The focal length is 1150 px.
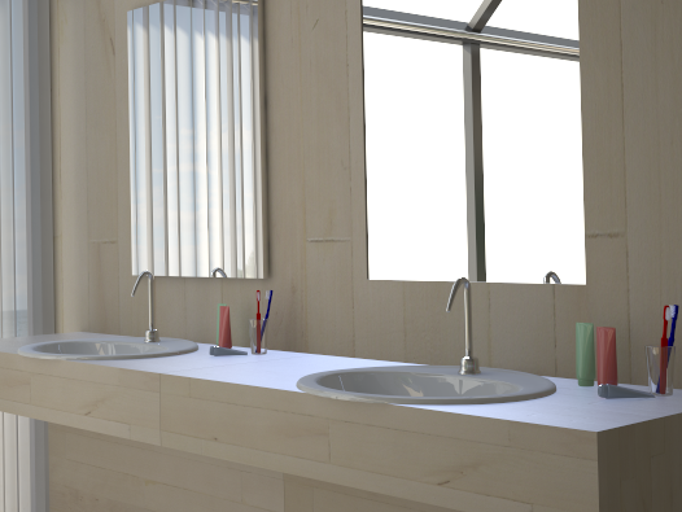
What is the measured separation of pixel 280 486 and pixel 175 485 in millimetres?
470

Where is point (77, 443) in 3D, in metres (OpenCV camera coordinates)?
(-0.88, 0.62, 3.78)

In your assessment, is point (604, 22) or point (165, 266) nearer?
point (604, 22)

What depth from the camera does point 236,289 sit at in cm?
338

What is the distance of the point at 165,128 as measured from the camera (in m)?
3.57

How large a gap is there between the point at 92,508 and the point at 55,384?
77 centimetres

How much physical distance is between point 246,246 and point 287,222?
0.17 m

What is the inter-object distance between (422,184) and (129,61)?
1.31 metres

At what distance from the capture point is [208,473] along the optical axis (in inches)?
129

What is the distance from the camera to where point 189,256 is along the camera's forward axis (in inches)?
138

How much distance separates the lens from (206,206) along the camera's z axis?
11.3ft

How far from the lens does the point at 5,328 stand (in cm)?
390

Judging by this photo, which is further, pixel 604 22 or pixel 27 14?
pixel 27 14

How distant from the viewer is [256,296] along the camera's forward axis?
332cm

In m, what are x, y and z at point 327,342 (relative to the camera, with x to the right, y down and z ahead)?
(-0.04, 0.23, 3.12)

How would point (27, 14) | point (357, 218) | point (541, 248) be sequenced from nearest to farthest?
point (541, 248), point (357, 218), point (27, 14)

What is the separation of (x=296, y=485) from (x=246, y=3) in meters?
1.36

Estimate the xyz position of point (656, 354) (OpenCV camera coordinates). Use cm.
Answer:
(61, 19, 230)

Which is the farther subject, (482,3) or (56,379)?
(56,379)

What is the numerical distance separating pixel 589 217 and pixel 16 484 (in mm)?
2299

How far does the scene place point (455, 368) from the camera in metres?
2.68

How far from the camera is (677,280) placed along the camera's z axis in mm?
2395

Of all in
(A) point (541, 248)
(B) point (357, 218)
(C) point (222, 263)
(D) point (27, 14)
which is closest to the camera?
(A) point (541, 248)
